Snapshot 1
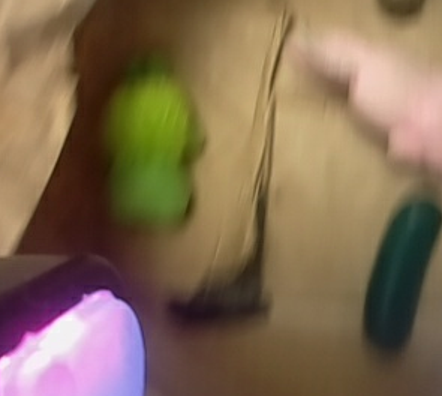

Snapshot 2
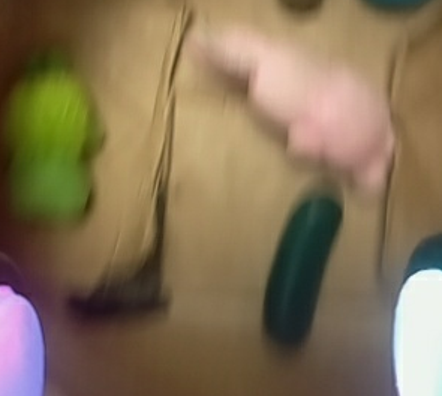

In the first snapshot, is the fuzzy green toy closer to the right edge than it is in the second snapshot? yes
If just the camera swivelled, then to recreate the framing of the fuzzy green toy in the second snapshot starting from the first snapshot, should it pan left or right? right
